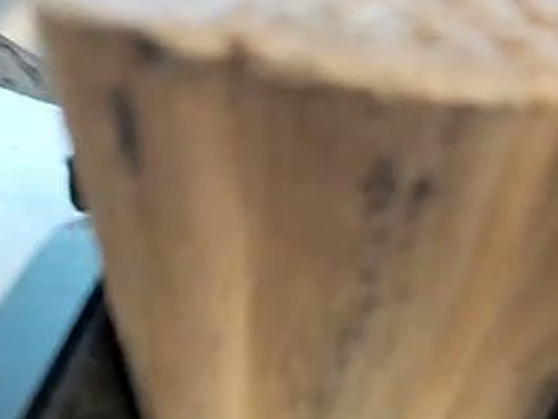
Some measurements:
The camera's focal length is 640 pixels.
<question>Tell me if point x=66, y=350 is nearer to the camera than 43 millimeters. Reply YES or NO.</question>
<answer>NO.</answer>
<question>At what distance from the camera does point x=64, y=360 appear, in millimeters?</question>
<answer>It's roughly 59 millimeters from the lens.</answer>
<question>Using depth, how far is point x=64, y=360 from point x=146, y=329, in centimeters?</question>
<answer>Close to 0.8 centimeters.</answer>
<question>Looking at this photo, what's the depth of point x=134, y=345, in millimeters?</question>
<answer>About 63 millimeters.</answer>
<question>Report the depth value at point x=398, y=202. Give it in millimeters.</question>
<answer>The depth is 53 millimeters.</answer>
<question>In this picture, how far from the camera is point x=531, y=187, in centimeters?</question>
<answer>5.3 centimeters, roughly.</answer>
